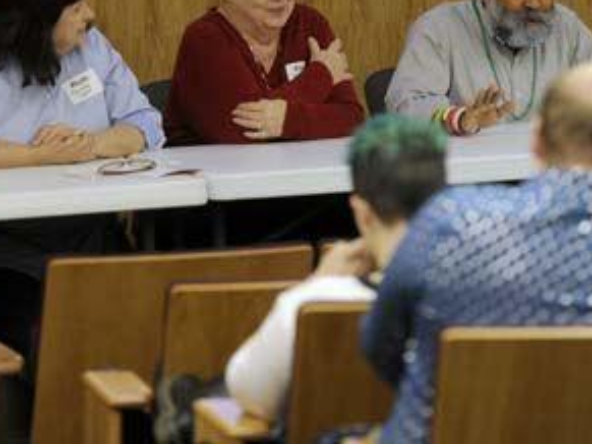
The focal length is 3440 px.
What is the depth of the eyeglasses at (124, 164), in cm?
859.4
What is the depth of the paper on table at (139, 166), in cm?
859.4
